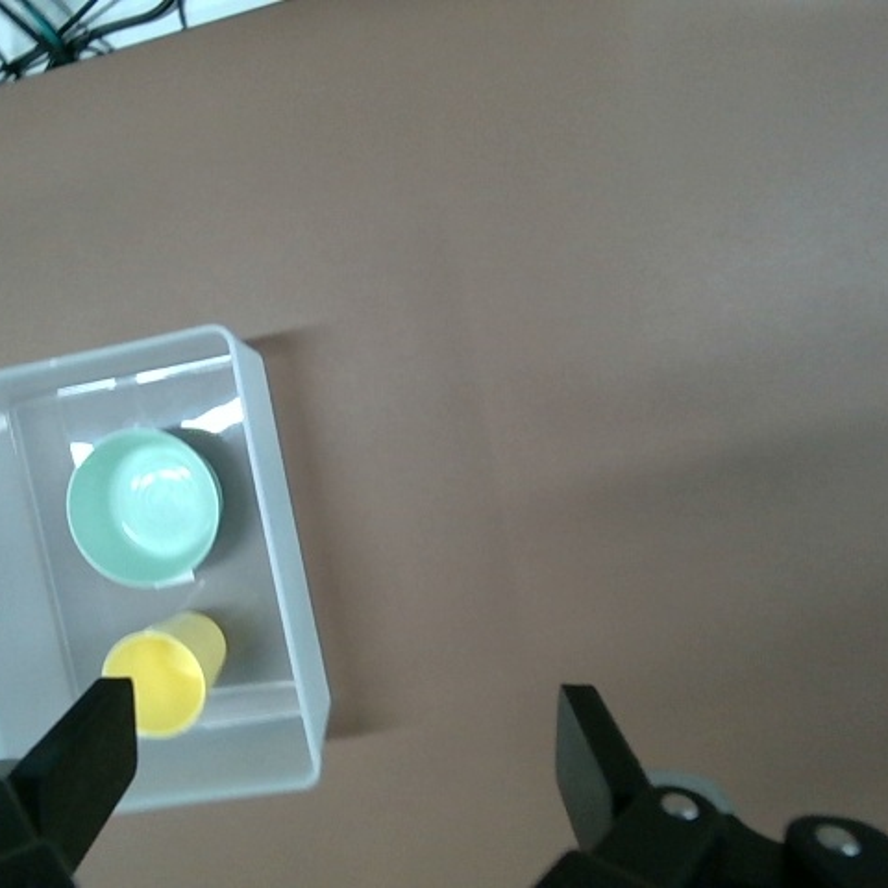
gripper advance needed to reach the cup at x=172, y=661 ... 34 centimetres
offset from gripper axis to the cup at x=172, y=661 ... 15 centimetres to the left and 12 centimetres down
